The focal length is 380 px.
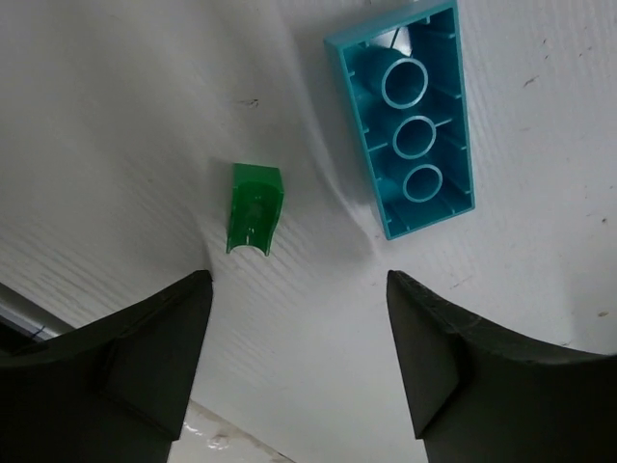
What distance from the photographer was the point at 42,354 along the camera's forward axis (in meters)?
0.071

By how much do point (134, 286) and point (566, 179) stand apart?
0.591 feet

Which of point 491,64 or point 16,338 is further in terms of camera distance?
point 16,338

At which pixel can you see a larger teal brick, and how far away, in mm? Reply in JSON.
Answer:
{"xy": [410, 116], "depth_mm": 106}

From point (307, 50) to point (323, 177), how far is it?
0.042m

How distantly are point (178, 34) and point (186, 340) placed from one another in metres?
0.092

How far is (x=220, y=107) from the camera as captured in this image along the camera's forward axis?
0.117 metres

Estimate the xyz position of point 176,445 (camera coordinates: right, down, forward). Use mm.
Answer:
(-74, 115, 206)

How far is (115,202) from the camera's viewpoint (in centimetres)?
12.9

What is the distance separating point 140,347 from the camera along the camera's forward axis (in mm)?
91

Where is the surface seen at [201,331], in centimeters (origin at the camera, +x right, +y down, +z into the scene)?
(-4.1, 3.5, 13.8)

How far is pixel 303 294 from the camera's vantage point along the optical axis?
6.51 inches

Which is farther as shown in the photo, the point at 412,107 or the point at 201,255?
the point at 201,255

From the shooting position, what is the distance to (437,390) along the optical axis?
0.296 ft

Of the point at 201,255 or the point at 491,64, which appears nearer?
the point at 491,64

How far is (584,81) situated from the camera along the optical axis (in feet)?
0.431

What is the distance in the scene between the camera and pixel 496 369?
6.1 cm

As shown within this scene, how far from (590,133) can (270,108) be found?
12.3 cm
